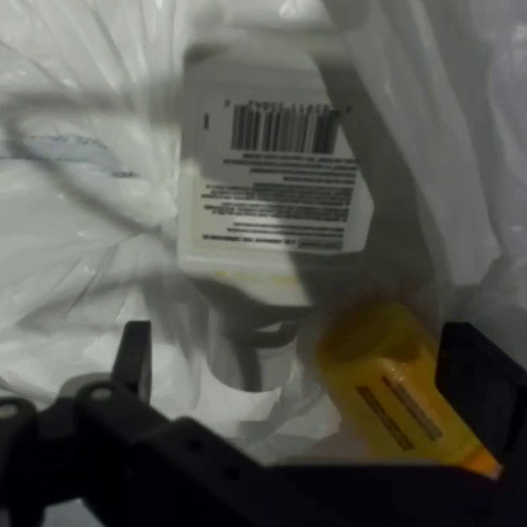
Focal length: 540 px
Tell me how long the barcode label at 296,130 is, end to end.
Roughly 2.7 cm at its longest.

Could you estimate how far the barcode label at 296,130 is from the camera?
The depth is 13.7 cm.

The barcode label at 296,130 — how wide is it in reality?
I'd say 1.1 cm.

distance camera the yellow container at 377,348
I'd say 17.8 cm.

